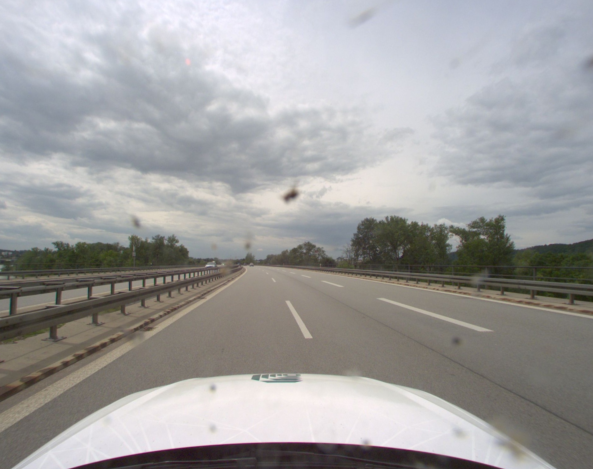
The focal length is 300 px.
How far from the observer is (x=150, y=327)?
6.89 m

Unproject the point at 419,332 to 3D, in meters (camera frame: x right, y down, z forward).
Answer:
(2.56, 2.05, 6.46)

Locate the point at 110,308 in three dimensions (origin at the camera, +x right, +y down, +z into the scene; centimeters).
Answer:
(-419, 162, 633)

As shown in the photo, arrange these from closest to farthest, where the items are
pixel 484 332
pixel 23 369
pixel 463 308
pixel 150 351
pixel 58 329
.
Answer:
pixel 23 369 < pixel 150 351 < pixel 58 329 < pixel 484 332 < pixel 463 308

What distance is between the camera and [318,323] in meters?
7.31

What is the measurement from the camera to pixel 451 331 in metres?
6.44

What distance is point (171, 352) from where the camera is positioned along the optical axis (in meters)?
4.87

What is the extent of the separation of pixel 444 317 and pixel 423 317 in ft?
1.56

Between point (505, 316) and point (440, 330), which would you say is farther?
point (505, 316)

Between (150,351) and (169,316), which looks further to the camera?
(169,316)

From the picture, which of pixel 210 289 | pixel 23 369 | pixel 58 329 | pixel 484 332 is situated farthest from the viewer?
pixel 210 289

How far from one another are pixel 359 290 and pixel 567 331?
953 cm

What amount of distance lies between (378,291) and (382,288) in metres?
1.98

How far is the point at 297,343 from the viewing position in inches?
221

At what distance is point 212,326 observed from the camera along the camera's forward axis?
695 cm

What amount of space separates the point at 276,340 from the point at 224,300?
22.8ft

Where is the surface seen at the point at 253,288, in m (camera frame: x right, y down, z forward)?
(-2.71, 3.21, 17.91)

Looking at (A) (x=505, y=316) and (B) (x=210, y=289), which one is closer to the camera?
(A) (x=505, y=316)

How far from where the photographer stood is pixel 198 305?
10438 millimetres

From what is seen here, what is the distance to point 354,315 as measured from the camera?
28.2 ft

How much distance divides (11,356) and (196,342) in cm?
276

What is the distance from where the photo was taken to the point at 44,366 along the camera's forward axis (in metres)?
3.86

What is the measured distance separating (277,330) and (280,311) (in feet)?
8.37
